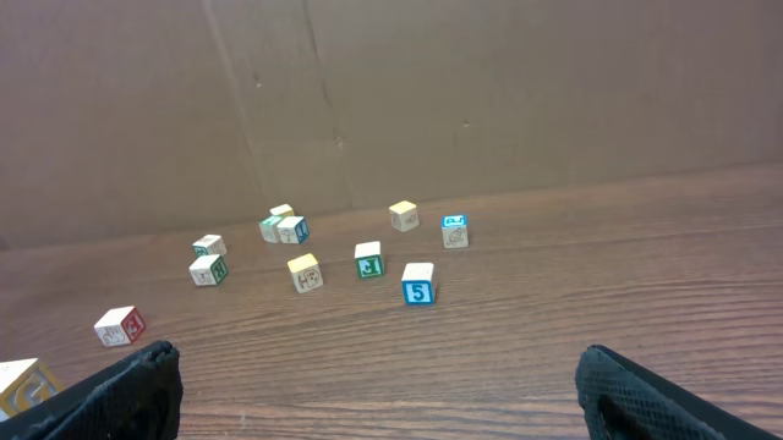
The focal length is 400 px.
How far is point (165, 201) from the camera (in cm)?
70.3
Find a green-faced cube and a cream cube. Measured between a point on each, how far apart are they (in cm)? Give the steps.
Green-faced cube: pixel (368, 257), depth ≈ 45.3 cm
Cream cube: pixel (302, 267), depth ≈ 45.2 cm
Difference across the image ≈ 7.6 cm
Depth difference = 45.3 - 45.2 = 0.1 cm
Distance = √(difference across the image² + depth difference²) = √(7.6² + 0.1²) = 7.6 cm
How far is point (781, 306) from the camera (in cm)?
31.8
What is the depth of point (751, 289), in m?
0.34
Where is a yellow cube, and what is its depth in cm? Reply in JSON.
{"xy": [31, 385], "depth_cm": 22.5}
